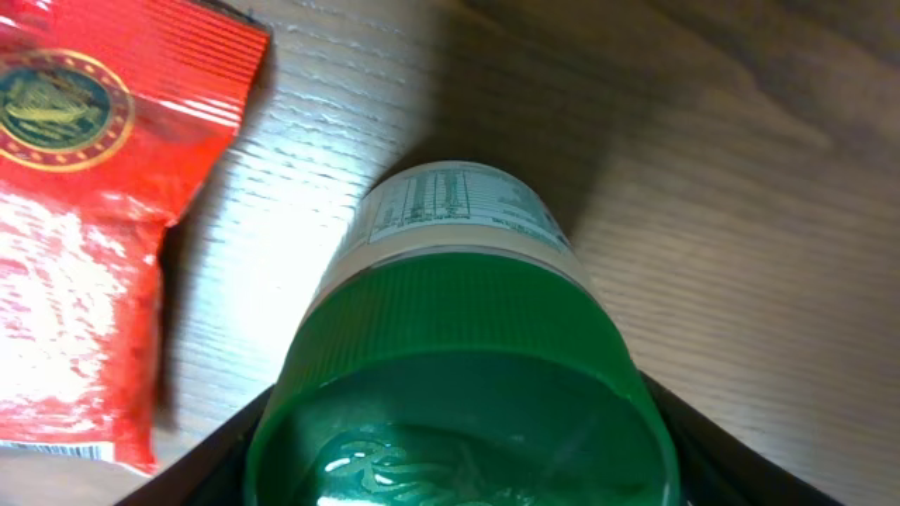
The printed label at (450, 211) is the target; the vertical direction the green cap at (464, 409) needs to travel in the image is up.
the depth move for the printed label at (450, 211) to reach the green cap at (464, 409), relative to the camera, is closer
